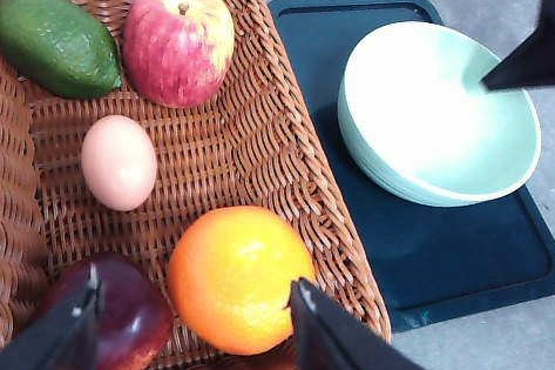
If the dark red apple at [136, 320] were pushed to the left in the image, would it end up nearer the photo's centre?
no
Would the egg at [119, 156] be right of centre in a horizontally flipped copy of this image?
yes
Turn this picture upside down. Is the dark red apple at [136, 320] then on the left or right of the large orange at [236, 261]?
right
